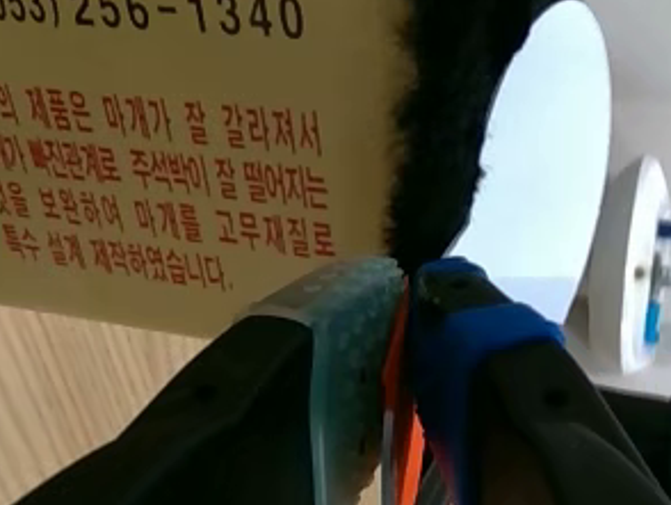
Question: Give me the depth of the spot at pixel 215,293. Roughly is fine. Answer in a sentence.
Answer: I'd estimate 0.16m.

Question: Is the spot at pixel 656,385 in excess of 1m from the lens?
Answer: yep

Question: which is deeper the spot at pixel 653,110 or the spot at pixel 341,247
Tell me briefly.
Answer: Probably the spot at pixel 653,110.

